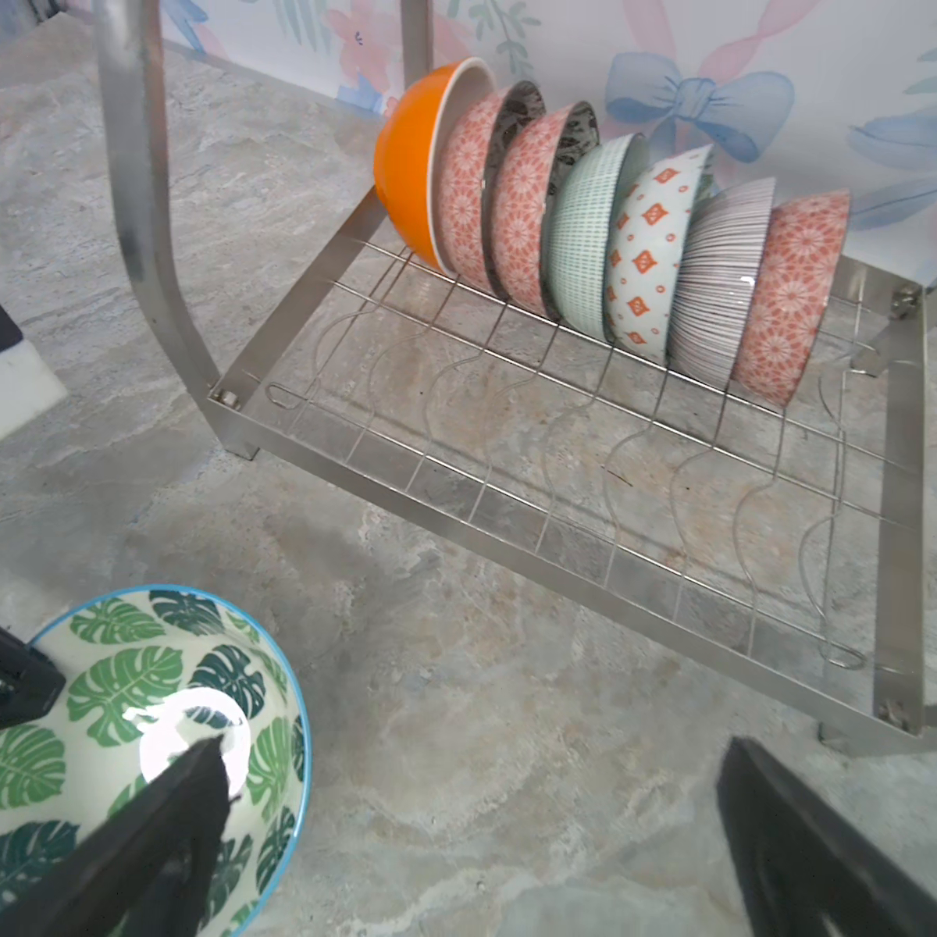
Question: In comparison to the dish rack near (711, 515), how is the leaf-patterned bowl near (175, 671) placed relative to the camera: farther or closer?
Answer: Closer

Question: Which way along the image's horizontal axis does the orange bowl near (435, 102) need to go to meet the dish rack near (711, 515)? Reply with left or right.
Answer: Right

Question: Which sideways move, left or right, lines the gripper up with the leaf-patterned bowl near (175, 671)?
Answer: Left

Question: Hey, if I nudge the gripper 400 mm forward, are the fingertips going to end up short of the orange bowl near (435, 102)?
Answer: No

